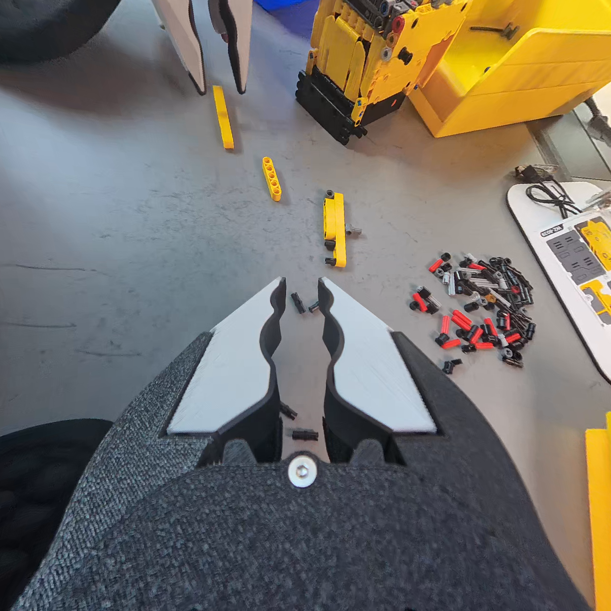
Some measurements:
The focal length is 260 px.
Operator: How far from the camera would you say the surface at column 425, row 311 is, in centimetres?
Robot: Approximately 21.0 cm
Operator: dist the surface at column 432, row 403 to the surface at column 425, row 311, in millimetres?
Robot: Approximately 156 mm
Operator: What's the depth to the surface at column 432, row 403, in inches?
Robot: Approximately 2.7 in
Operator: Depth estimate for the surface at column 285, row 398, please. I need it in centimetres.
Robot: Approximately 16.6 cm
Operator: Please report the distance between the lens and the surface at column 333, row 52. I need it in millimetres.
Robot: Approximately 212 mm
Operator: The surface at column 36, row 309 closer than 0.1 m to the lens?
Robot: No
